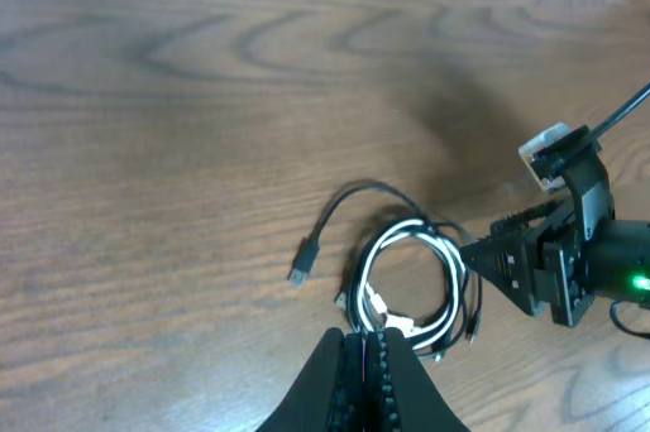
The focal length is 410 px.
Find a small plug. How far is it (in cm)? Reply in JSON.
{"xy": [309, 246], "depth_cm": 37.4}
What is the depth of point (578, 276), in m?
0.282
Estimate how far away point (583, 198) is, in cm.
27.4
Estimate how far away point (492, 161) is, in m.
0.492
